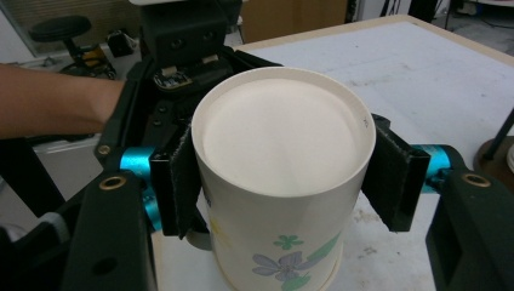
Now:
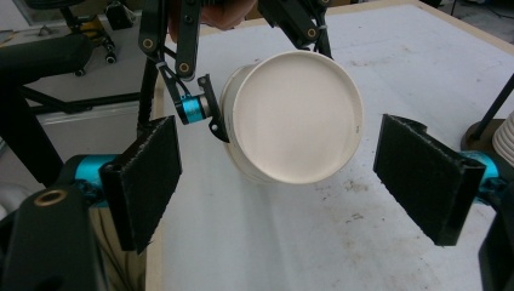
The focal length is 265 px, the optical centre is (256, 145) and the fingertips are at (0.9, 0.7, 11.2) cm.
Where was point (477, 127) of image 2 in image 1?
[489, 147]
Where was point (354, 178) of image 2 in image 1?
[363, 207]
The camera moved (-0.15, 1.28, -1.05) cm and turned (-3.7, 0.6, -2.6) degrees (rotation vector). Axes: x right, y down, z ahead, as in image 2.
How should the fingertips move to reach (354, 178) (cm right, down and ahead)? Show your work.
Same point in image 1: (363, 207)
Lens distortion: small
Without the rotation = (363, 207) rotated by (3.7, -0.6, 2.6) degrees = (356, 194)
Shift in y = 194 - 178 = 16 px
Pixels from centre = 194 - 145 = 49 px
Depth = (focal length * move down - pixels from centre * move ahead) / shift = (265 * 1.28 - 49 * (-1.05)) / 16 = (339.2 - (-51.45)) / 16 = 390.65 / 16 = 24.4 cm
Right of the camera = (x - centre x) * depth / focal length = (354 - 256) * 24.4 / 265 = 9.0 cm
Down from the camera = (y - centre y) * depth / focal length = (178 - 145) * 24.4 / 265 = 3.0 cm
Offset = (right, down, depth) - fingertips = (9.0, 3.0, 24.4) - (0.9, 0.7, 11.2) = (8.1, 2.3, 13.2) cm
Would closing now pinch that exact spot? no
